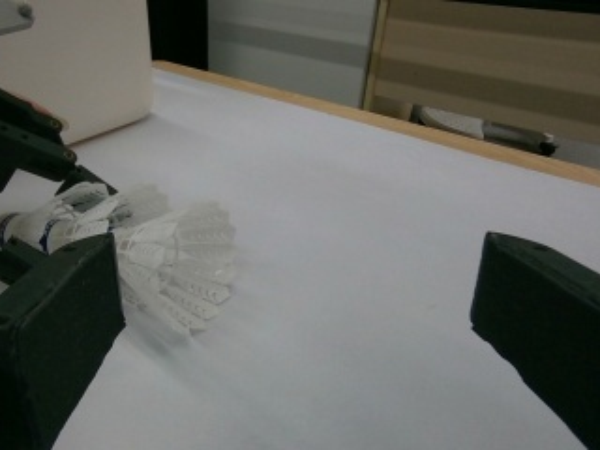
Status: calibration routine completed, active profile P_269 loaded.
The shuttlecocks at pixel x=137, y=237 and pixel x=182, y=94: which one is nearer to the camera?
shuttlecocks at pixel x=137, y=237
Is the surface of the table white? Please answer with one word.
Yes
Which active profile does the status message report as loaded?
Profile P_269
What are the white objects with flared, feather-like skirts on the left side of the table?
They are shuttlecocks.
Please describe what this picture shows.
The picture shows a white tabletop with a wooden edge, on which white sports items lie at the left near dark mechanical parts, with two dark gripper fingers in the foreground.
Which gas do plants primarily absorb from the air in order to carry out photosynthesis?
Plants primarily absorb carbon dioxide for photosynthesis.
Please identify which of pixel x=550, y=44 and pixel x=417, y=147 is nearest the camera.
pixel x=417, y=147
